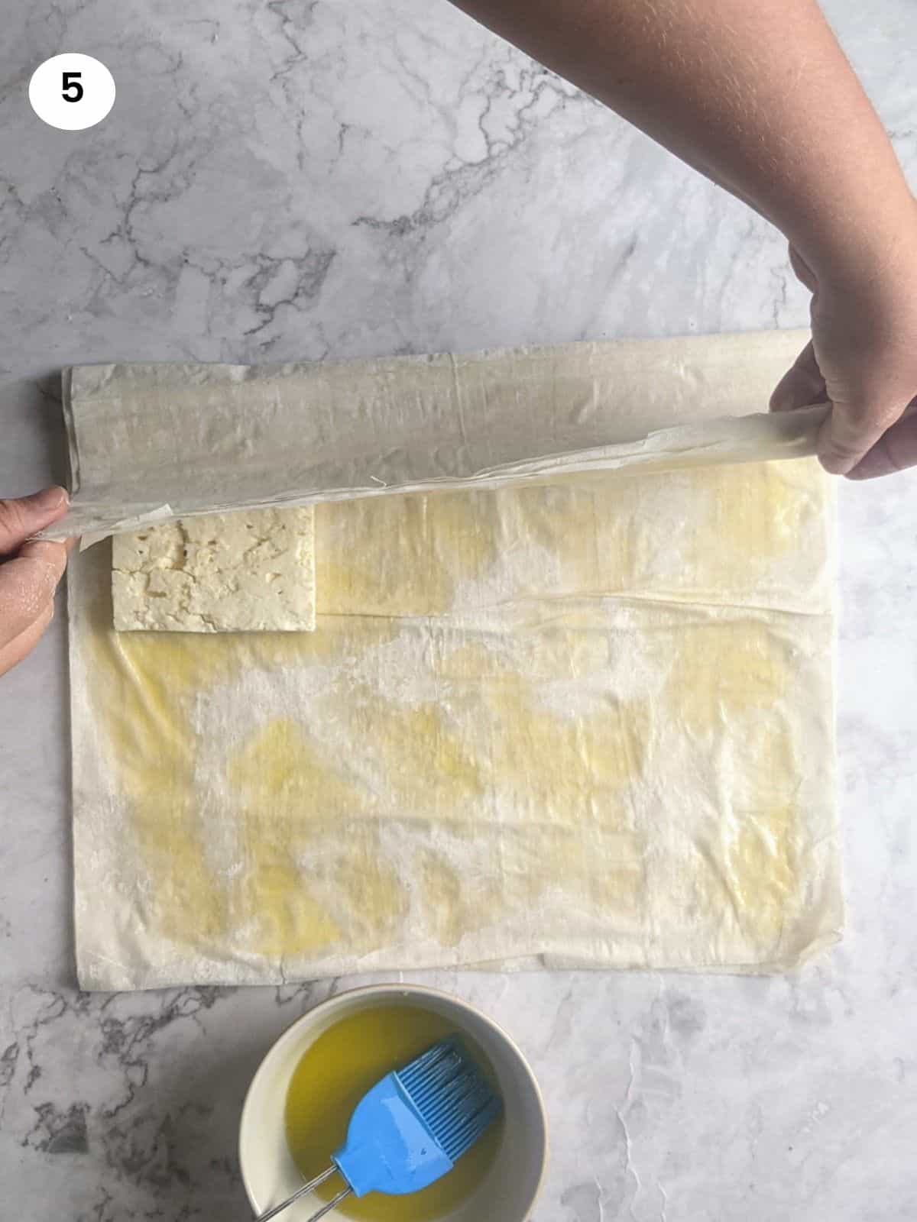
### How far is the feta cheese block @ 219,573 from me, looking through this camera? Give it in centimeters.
64.8 cm

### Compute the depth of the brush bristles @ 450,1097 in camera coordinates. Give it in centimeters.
63.7 cm

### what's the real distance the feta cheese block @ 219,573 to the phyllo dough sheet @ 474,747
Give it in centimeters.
14.1 cm

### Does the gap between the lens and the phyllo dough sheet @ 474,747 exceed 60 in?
no

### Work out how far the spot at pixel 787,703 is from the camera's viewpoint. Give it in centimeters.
65.8 cm

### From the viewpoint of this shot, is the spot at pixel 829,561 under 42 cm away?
no

